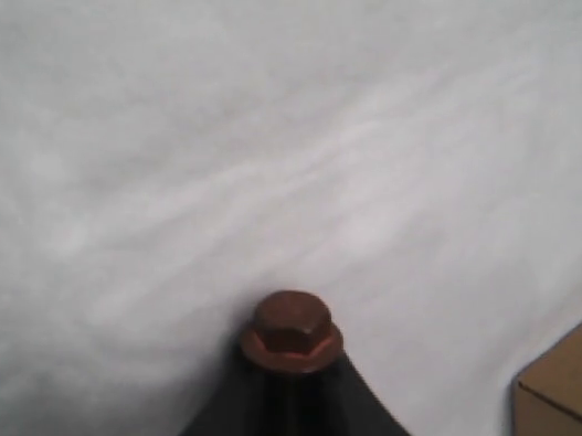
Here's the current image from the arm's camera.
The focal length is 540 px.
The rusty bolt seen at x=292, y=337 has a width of 1.8 cm.
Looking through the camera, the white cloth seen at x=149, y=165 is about 9.1 cm away.
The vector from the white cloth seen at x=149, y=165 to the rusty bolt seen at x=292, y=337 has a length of 3.9 cm.
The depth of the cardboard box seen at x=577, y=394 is 15.6 cm.
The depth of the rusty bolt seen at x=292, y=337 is 9.9 cm.
